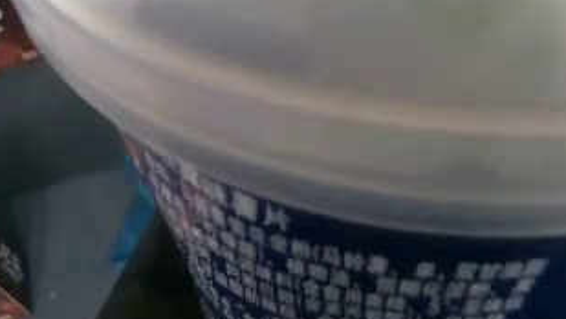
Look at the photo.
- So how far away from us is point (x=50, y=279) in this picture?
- That's 35.6cm.
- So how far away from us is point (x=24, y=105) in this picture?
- That's 43.3cm.
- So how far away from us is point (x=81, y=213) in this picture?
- That's 37.9cm.
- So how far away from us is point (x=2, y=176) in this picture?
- That's 39.8cm.
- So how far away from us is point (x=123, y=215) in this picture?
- That's 37.6cm.
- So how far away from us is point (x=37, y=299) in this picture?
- That's 34.9cm.
